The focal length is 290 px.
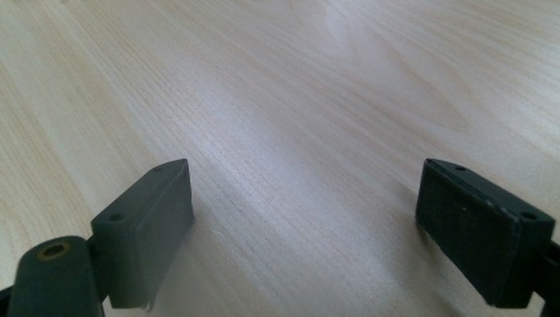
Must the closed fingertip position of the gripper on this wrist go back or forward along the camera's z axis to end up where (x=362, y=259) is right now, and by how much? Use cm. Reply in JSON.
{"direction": "back", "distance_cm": 1.7}

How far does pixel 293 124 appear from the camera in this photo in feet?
0.399

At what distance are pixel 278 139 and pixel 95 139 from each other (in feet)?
0.252

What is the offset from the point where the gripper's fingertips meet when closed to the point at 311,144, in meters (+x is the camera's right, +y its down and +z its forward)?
(0.004, -0.012, 0.005)

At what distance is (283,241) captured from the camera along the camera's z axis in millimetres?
99

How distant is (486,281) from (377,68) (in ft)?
0.330

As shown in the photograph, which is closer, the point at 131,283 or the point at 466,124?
the point at 131,283

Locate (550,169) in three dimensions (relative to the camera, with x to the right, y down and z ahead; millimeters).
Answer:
(104, 4, 110)

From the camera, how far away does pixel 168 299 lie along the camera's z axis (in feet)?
0.298

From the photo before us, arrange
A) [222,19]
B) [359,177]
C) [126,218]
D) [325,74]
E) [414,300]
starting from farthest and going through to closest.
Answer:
[222,19] → [325,74] → [359,177] → [414,300] → [126,218]

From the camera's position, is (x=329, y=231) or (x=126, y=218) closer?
(x=126, y=218)

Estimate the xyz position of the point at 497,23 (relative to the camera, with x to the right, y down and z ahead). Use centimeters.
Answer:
(11.5, -7.2, 15.1)

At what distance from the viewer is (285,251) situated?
3.82 inches

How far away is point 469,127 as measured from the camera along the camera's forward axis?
0.392 ft

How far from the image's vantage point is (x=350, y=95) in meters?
0.129

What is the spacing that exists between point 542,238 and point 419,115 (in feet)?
0.243

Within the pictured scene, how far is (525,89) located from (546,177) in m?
0.045

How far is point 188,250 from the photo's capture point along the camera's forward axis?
0.321 feet

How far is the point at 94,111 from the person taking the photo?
0.127 m

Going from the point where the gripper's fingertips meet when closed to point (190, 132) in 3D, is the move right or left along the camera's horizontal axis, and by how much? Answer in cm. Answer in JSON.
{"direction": "left", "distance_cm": 4.6}

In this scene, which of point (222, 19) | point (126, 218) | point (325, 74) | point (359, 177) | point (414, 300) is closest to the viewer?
point (126, 218)

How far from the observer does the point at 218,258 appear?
9.6 cm

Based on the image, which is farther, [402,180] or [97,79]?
[97,79]

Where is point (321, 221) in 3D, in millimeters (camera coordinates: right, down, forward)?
(15, 22, 102)

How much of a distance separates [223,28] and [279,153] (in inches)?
3.24

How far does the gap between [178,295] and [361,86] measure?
0.111m

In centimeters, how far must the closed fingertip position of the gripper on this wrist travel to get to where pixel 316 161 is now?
0.8
